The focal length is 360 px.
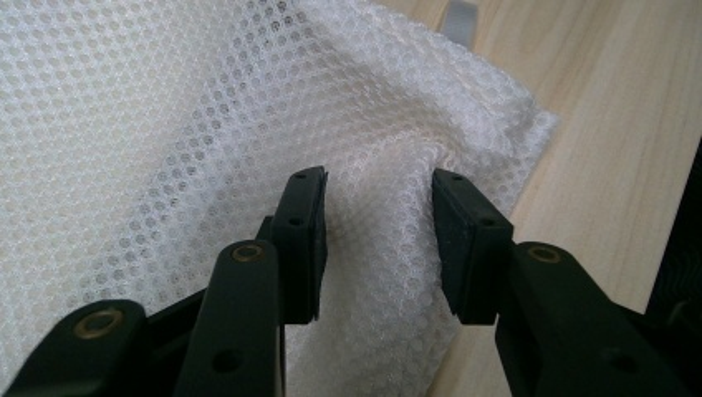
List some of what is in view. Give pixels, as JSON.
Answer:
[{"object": "mesh cloth", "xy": [166, 124]}]

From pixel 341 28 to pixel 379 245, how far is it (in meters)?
0.063

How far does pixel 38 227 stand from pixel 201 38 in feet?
0.274

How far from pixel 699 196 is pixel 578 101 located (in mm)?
53

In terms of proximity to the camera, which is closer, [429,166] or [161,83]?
[429,166]

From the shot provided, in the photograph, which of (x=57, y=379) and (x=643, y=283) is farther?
(x=643, y=283)

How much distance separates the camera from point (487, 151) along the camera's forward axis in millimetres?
100

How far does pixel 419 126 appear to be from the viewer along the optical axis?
0.104 meters

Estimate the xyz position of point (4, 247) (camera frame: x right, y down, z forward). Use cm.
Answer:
(-11.2, 1.6, 11.5)

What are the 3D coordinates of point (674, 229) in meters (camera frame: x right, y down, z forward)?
(0.110, 0.010, 0.122)

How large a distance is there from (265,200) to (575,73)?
0.381ft

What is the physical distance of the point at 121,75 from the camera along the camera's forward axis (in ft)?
0.414

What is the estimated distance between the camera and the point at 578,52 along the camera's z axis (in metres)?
0.128

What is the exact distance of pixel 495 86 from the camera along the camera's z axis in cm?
10.1

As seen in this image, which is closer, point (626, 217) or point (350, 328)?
point (350, 328)

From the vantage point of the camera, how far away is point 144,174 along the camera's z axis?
118mm

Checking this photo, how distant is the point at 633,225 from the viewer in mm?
118

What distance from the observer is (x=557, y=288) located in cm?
6.2
